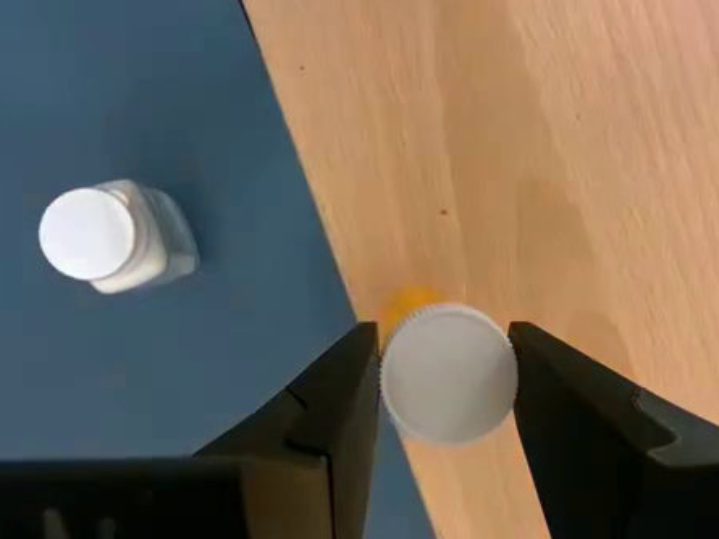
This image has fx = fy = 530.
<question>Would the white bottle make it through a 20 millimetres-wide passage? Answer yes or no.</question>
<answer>No</answer>
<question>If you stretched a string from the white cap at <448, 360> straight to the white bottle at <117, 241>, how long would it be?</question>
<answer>183 millimetres</answer>
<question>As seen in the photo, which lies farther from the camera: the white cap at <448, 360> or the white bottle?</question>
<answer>The white bottle</answer>
